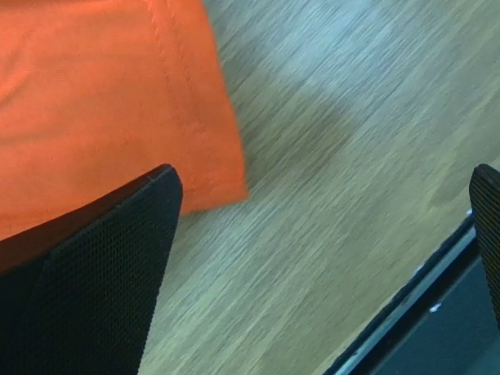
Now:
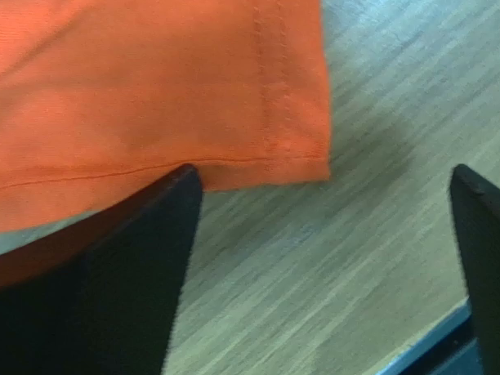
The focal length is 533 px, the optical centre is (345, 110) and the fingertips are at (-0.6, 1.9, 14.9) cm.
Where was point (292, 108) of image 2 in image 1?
[208, 144]
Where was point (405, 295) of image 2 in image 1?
[333, 301]
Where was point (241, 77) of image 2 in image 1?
[161, 122]
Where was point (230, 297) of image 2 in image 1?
[176, 317]
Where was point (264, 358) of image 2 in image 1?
[213, 372]
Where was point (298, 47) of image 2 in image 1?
[205, 93]
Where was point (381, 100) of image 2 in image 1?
[288, 129]
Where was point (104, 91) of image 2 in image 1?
[48, 143]
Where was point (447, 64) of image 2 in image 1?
[338, 96]
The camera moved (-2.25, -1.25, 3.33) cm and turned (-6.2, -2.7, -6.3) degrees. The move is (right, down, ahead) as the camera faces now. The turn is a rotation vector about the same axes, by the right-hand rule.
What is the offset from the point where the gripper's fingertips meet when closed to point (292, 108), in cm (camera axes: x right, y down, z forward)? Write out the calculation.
In image 1: (208, 144)
Lens distortion: small
Without the rotation = (208, 144) rotated by (6.2, 2.7, 6.3) degrees = (235, 73)
Parallax in x = 235 - 292 = -57 px
Pixels from centre = 235 - 345 = -110 px
Depth = (focal length * move right - pixels from centre * move ahead) / parallax = (533 * (-2.25) - (-110) * 3.33) / (-57) = (-1199.25 - (-366.3)) / (-57) = -832.95 / (-57) = 14.6 cm
Right of the camera = (x - centre x) * depth / focal length = (292 - 345) * 14.6 / 533 = -1.5 cm
Down from the camera = (y - centre y) * depth / focal length = (108 - 110) * 14.6 / 533 = -0.1 cm
From the fingertips = (right, down, depth) - fingertips = (-1.5, -0.1, 14.6) - (-0.6, 1.9, 14.9) = (-0.9, -2.0, -0.3) cm
Between the fingers? maybe
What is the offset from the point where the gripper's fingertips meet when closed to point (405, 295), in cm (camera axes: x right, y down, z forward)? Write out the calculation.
In image 1: (333, 301)
Lens distortion: small
Without the rotation = (333, 301) rotated by (6.2, 2.7, 6.3) degrees = (341, 237)
Parallax in x = 341 - 405 = -64 px
Pixels from centre = 341 - 345 = -4 px
Depth = (focal length * move right - pixels from centre * move ahead) / parallax = (533 * (-2.25) - (-4) * 3.33) / (-64) = (-1199.25 - (-13.32)) / (-64) = -1185.93 / (-64) = 18.5 cm
Right of the camera = (x - centre x) * depth / focal length = (405 - 345) * 18.5 / 533 = 2.1 cm
Down from the camera = (y - centre y) * depth / focal length = (295 - 110) * 18.5 / 533 = 6.4 cm
From the fingertips = (right, down, depth) - fingertips = (2.1, 6.4, 18.5) - (-0.6, 1.9, 14.9) = (2.7, 4.5, 3.6) cm
Between the fingers? no
